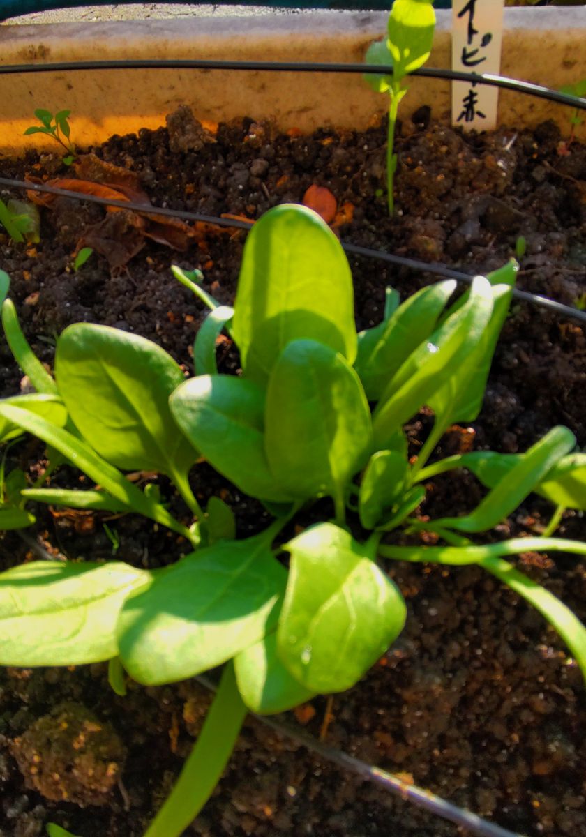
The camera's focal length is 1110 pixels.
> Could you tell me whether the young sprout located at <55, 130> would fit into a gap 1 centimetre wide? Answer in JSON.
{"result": false}
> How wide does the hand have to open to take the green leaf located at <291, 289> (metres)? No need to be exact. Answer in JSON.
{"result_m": 0.03}
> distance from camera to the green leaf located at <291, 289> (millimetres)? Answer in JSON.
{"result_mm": 316}
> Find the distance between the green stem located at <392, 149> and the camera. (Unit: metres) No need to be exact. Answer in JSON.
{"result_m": 0.41}
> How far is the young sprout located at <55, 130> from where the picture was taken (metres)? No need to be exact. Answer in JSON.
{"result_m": 0.45}
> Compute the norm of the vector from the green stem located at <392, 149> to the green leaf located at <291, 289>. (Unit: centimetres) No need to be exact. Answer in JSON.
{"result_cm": 12}
